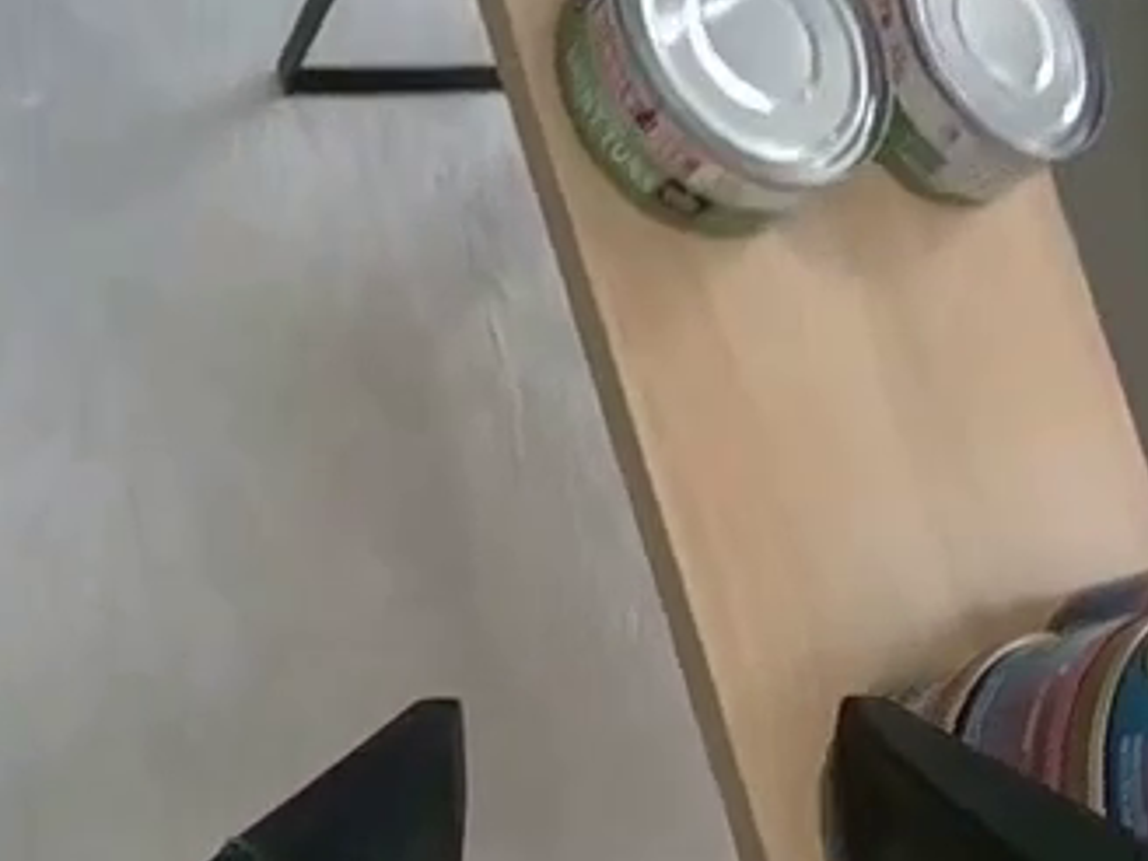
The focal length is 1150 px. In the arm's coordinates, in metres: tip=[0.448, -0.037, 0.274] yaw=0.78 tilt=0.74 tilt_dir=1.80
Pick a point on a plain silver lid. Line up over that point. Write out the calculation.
Plain silver lid: at (1020, 68)
Going straight down, the gripper lands at: (208, 830)
Gap right in the image ≈ 0.186 m
Gap up in the image ≈ 0.217 m
Image right, in the arm's axes = (cos(yaw), sin(yaw)) = (cos(0.78), sin(0.78)) = (0.711, 0.703)
Image up, in the arm's axes = (-sin(yaw), cos(yaw)) = (-0.703, 0.711)
Move = gap right * image right + gap up * image up = 0.186 * (0.711, 0.703) + 0.217 * (-0.703, 0.711) = (-0.020, 0.285) m
Goal = tip + move = (0.448, -0.037) + (-0.020, 0.285) = (0.428, 0.248) m
Distance to move = sqrt((-0.020)^2 + 0.285^2) = 0.286 m
Lined up before moving (within 0.02 m)? 0.286 >= 0.02, so no
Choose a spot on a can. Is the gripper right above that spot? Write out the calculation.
Can: at (719, 33)
Going straight down, the gripper lands at: (208, 830)
Gap right in the image ≈ 0.078 m
Gap up in the image ≈ 0.187 m
Image right, in the arm's axes = (cos(yaw), sin(yaw)) = (cos(0.78), sin(0.78)) = (0.711, 0.703)
Image up, in the arm's axes = (-sin(yaw), cos(yaw)) = (-0.703, 0.711)
Move = gap right * image right + gap up * image up = 0.078 * (0.711, 0.703) + 0.187 * (-0.703, 0.711) = (-0.076, 0.188) m
Goal = tip + move = (0.448, -0.037) + (-0.076, 0.188) = (0.372, 0.151) m
Distance to move = sqrt((-0.076)^2 + 0.188^2) = 0.203 m
Lined up (within 0.02 m)? 0.203 >= 0.02, so no
